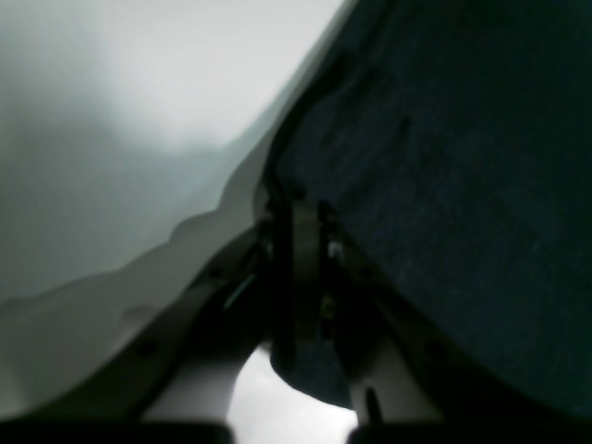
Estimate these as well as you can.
### does pixel (463, 248) sit closer to the lens than pixel (306, 308) does
(A) No
(B) Yes
(A)

### What distance is pixel (578, 171) from the camera at?
(A) 47.5 centimeters
(B) 10.6 centimeters
(C) 17.5 centimeters
(D) 28.8 centimeters
(C)

### Not the pixel distance, the real one: how far is pixel (531, 245) from pixel (517, 129)?
(A) 5.8 centimeters
(B) 16.7 centimeters
(C) 8.3 centimeters
(D) 11.8 centimeters
(A)

### What depth would a depth sensor at the camera report for pixel (454, 282)?
(A) 10.4 centimeters
(B) 15.6 centimeters
(B)

